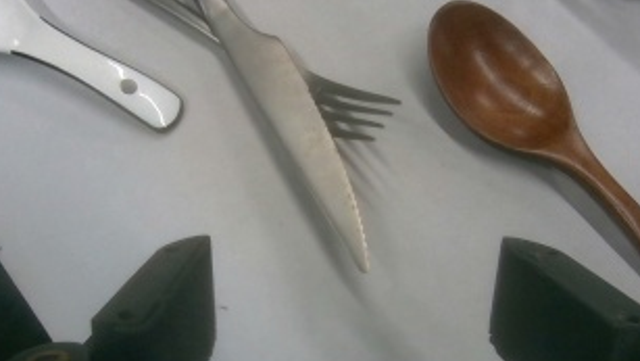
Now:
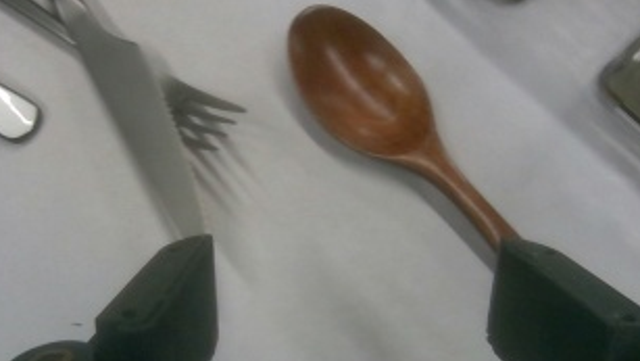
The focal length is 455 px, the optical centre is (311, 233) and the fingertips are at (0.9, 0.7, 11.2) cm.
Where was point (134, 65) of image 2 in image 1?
[278, 59]
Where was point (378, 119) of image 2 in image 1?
[514, 113]
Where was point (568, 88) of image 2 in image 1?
out of view
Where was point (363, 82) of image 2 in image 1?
[500, 76]
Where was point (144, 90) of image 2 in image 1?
[289, 83]
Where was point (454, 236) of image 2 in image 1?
[590, 228]
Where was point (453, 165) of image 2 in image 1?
[593, 159]
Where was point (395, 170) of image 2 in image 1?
[529, 163]
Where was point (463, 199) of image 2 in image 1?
[604, 192]
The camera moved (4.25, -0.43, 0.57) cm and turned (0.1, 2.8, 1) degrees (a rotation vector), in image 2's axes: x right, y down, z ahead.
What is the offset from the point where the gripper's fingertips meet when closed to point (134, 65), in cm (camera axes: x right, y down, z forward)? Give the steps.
Match in image 1: (278, 59)
Lens distortion: small
With the camera's turn undone = (278, 59) rotated by (-0.1, -2.8, -1) degrees = (253, 60)
Parallax in x = 253 - 134 = 119 px
Pixels from centre = 253 - 311 = -58 px
Depth = (focal length × move right - pixels from centre × move ahead) / parallax = (455 × 4.25 - (-58) × 0.57) / 119 = (1933.75 - (-33.06)) / 119 = 1966.81 / 119 = 16.5 cm
Right of the camera = (x - centre x) × depth / focal length = (134 - 311) × 16.5 / 455 = -6.4 cm
Down from the camera = (y - centre y) × depth / focal length = (65 - 233) × 16.5 / 455 = -6.1 cm
From the fingertips = (right, down, depth) - fingertips = (-6.4, -6.1, 16.5) - (0.9, 0.7, 11.2) = (-7.3, -6.8, 5.3) cm
Between the fingers? no
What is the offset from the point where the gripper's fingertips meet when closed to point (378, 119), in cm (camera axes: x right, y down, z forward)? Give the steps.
Match in image 1: (514, 113)
Lens distortion: small
With the camera's turn undone = (514, 113) rotated by (-0.1, -2.8, -1) degrees = (486, 113)
Parallax in x = 486 - 378 = 108 px
Pixels from centre = 486 - 311 = 175 px
Depth = (focal length × move right - pixels from centre × move ahead) / parallax = (455 × 4.25 - 175 × 0.57) / 108 = (1933.75 - 99.75) / 108 = 1834 / 108 = 17.0 cm
Right of the camera = (x - centre x) × depth / focal length = (378 - 311) × 17.0 / 455 = 2.5 cm
Down from the camera = (y - centre y) × depth / focal length = (119 - 233) × 17.0 / 455 = -4.3 cm
From the fingertips = (right, down, depth) - fingertips = (2.5, -4.3, 17.0) - (0.9, 0.7, 11.2) = (1.6, -5.0, 5.8) cm
Between the fingers? no
